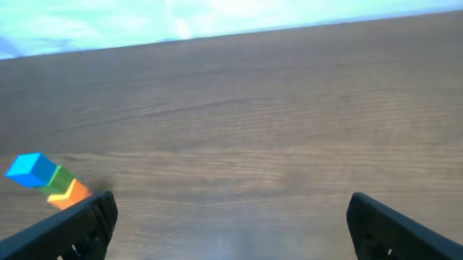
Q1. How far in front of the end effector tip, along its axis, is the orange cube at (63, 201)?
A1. Along the gripper's pointing direction, the orange cube at (63, 201) lies ahead of the fingertips by 13.6 cm.

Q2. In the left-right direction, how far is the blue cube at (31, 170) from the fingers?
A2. I need to move sideways to line up with the blue cube at (31, 170), and the move is 25.8 cm to the left.

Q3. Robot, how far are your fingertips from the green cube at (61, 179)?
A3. The gap from the gripper tips to the green cube at (61, 179) is around 32.5 cm.

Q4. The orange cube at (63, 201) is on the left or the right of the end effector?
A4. With the gripper as reference, the orange cube at (63, 201) sits to the left.

